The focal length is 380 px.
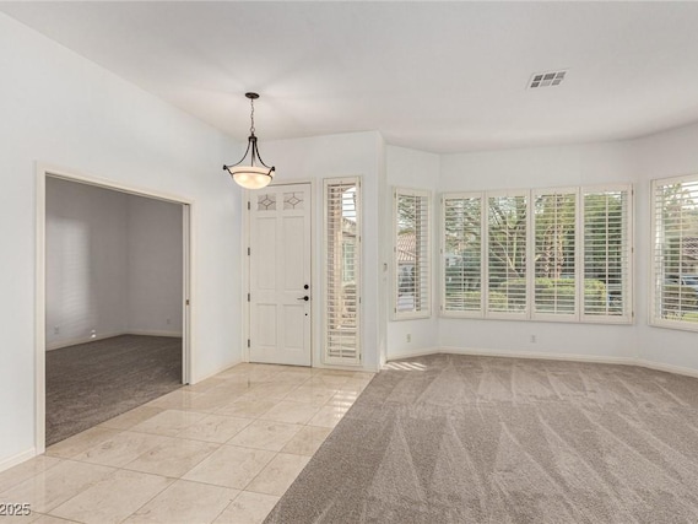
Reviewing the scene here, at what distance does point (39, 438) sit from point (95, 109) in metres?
2.73

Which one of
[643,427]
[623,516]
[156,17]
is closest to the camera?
[623,516]

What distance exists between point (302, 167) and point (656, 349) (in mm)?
5426

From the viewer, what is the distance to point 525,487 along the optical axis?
2460 millimetres

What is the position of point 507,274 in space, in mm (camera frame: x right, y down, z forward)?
(2396, 184, 5726)

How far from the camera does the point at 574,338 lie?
5501mm

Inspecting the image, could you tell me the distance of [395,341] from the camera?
18.6 ft

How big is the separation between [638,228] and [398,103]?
3882mm

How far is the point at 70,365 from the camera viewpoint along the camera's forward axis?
17.6ft

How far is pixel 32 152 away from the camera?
9.51 ft

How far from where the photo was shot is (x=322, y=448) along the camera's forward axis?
3.00 metres

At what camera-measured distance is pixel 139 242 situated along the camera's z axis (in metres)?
7.75

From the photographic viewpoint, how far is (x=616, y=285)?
532 centimetres

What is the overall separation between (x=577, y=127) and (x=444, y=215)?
207 cm

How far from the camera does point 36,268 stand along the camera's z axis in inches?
116

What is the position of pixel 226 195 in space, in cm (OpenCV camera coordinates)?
(-167, -90, 519)

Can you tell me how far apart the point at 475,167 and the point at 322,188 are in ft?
8.22

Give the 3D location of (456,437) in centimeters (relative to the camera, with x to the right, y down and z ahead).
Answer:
(90, 146, 316)

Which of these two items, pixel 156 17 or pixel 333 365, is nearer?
pixel 156 17

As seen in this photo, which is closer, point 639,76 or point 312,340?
point 639,76

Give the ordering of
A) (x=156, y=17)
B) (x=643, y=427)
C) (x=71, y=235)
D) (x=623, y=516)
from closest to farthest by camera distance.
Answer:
(x=623, y=516), (x=156, y=17), (x=643, y=427), (x=71, y=235)

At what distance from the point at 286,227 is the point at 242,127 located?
4.63 feet

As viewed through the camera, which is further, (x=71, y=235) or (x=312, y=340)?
(x=71, y=235)
